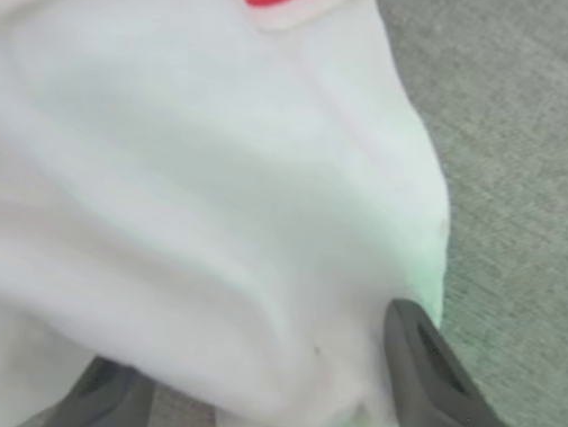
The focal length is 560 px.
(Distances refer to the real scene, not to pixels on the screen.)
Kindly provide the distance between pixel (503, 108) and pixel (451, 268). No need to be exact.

0.03 m.

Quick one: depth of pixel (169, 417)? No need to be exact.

0.11 m.

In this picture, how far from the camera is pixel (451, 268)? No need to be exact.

0.11 m.

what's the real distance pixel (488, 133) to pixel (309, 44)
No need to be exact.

0.04 m.

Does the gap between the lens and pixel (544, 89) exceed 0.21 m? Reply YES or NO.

NO.

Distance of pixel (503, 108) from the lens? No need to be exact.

0.11 m.

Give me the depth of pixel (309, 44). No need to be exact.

0.10 m.

